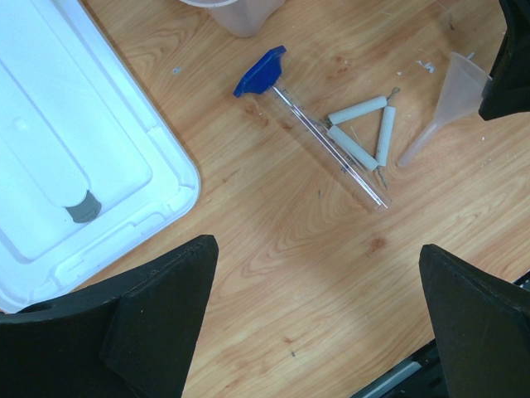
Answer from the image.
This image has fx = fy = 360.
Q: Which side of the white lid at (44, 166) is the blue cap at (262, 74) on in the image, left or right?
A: right
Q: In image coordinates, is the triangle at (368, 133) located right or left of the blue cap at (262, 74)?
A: right
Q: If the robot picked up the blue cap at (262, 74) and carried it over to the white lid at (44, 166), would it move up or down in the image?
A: down
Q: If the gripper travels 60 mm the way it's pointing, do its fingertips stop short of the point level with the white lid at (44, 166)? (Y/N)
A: Y
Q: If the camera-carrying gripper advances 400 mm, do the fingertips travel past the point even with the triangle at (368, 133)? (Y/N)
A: Y
